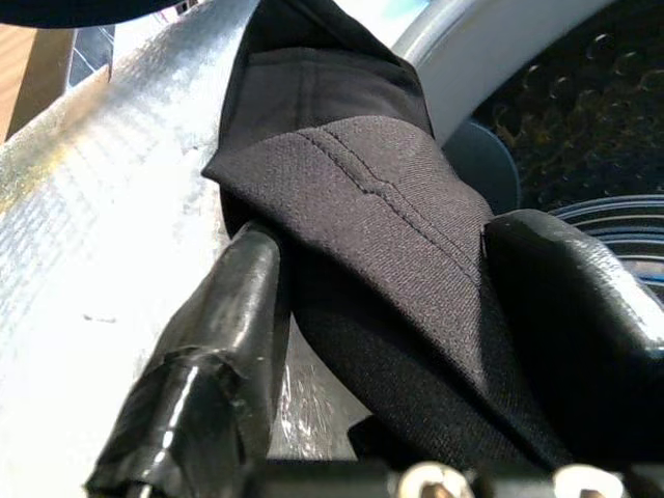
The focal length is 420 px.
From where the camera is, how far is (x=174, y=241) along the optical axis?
6.13 inches

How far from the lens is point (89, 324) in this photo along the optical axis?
0.15 m

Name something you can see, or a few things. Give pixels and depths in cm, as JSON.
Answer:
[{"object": "cloth", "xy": [384, 240], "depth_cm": 8.5}]

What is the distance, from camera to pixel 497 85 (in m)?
0.25

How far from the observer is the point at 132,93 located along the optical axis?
0.24 metres

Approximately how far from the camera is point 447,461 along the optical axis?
7.0 cm

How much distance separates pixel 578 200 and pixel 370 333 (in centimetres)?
59.2

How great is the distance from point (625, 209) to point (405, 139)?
55.3 cm

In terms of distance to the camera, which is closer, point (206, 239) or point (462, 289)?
point (462, 289)

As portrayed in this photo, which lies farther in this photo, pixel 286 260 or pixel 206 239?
pixel 206 239

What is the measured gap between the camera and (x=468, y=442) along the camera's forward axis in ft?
0.23

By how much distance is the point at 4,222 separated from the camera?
20.4 cm

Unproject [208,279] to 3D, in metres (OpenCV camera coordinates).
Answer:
(-0.021, 0.006, 0.070)

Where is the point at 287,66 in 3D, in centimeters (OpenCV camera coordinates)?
(-1.6, -6.4, 15.2)

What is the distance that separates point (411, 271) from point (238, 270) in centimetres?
3.3

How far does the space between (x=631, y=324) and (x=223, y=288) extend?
0.193 feet

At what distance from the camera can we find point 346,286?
8.6cm

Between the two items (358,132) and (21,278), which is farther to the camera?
(21,278)
